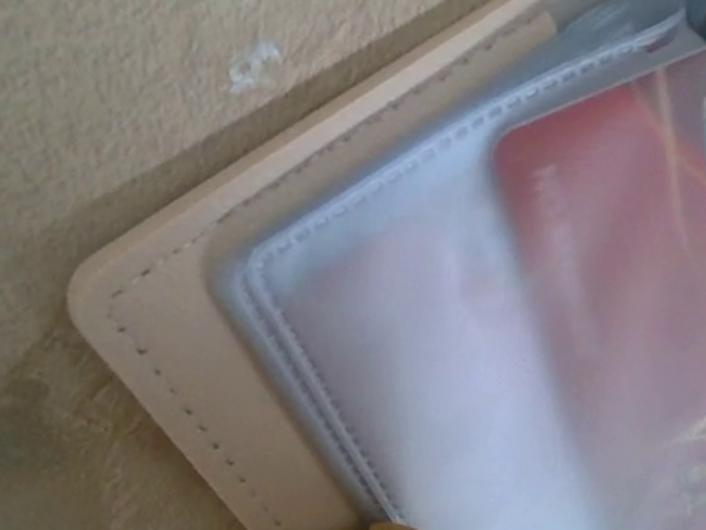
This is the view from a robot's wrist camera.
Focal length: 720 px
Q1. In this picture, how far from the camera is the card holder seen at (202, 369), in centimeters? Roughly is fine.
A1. approximately 7 cm

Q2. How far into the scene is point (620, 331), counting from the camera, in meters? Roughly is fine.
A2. approximately 0.09 m

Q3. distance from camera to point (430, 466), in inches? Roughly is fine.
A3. approximately 3 in

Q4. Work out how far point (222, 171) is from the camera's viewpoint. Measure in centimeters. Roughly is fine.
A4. approximately 7 cm

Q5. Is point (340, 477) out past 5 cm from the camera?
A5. yes

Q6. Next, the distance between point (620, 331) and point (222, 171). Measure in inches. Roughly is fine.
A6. approximately 2 in

